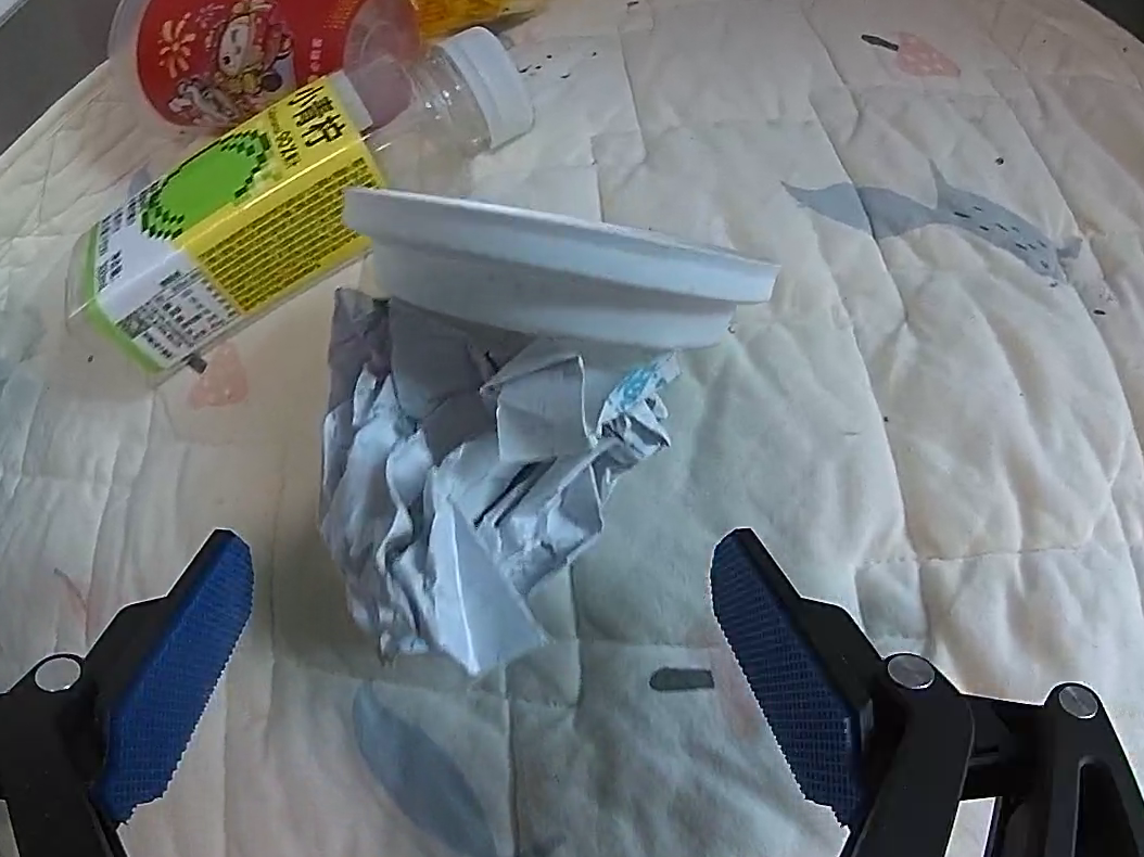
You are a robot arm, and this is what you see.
<question>Going by the picture alone, is the white plastic lid up or down from the crumpled grey paper at [468, 481]? One word.</question>
<answer>up</answer>
<question>Answer farther or closer: relative to the camera, which way must the bottle move to reach the crumpled grey paper at [468, 481]?</question>
<answer>closer</answer>
<question>The bottle is where the crumpled grey paper at [468, 481] has to end up. Which way does it move, left or right?</question>
<answer>left</answer>
<question>In the photo, is the bottle further right or further left than the white plastic lid?</question>
<answer>left</answer>
